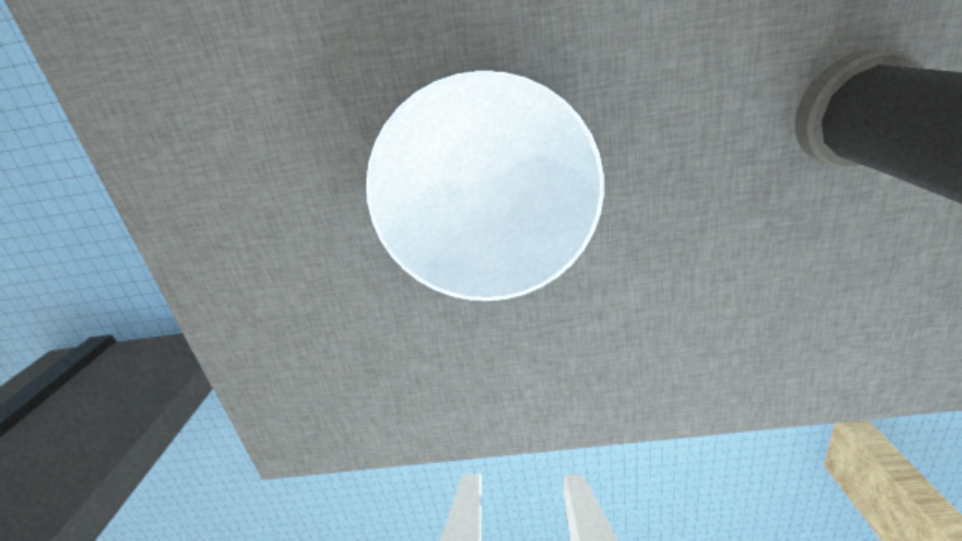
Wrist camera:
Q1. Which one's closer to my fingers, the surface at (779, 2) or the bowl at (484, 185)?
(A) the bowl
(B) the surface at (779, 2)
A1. (A)

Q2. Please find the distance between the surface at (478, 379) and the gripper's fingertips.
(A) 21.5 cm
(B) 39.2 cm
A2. (B)

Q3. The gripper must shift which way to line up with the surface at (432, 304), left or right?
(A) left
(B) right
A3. (A)

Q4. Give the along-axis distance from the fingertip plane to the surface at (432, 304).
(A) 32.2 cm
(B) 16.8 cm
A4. (A)

